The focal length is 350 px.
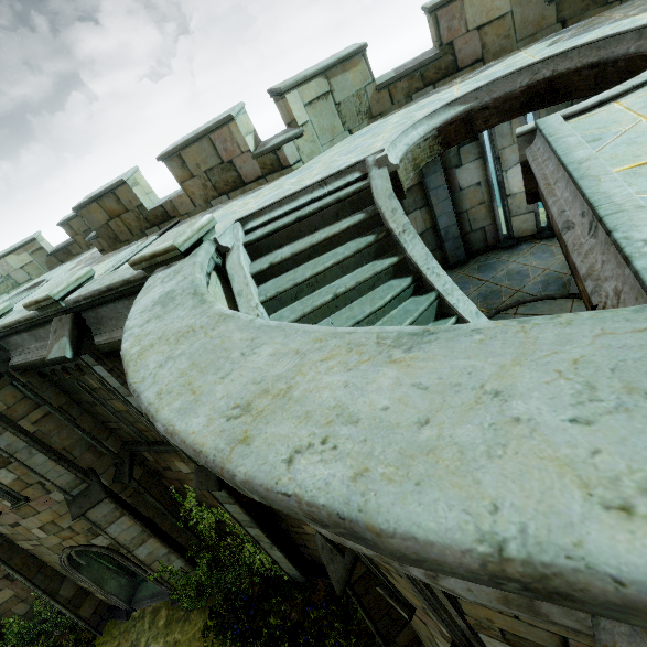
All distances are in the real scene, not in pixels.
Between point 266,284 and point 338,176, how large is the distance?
1.87 metres

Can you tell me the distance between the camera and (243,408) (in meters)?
1.58

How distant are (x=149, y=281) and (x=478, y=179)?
8.19 metres

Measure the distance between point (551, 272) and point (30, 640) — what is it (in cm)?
2165

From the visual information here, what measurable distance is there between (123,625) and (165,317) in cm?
1557

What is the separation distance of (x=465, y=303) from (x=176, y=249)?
12.3 feet

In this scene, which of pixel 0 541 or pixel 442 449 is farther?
pixel 0 541

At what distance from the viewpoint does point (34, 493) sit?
1000 cm

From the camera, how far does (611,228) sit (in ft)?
4.80

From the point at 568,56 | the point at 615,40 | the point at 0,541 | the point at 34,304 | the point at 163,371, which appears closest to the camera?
the point at 163,371

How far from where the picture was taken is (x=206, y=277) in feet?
14.6

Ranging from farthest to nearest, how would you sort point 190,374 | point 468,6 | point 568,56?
point 468,6
point 568,56
point 190,374

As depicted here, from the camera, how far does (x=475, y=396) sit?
109cm

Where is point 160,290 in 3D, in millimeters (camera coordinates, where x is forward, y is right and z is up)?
(3897, -1778, 366)

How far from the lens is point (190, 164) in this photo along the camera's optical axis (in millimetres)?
8039

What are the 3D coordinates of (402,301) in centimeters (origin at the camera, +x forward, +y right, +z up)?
(462, 105, 30)

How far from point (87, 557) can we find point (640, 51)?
18.1 meters

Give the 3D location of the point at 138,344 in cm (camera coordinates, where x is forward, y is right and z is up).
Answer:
(284, -147, -16)

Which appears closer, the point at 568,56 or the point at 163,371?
the point at 163,371

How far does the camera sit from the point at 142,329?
3.10 m

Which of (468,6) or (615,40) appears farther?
(468,6)

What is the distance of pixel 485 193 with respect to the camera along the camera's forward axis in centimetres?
904

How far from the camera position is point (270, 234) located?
511 cm
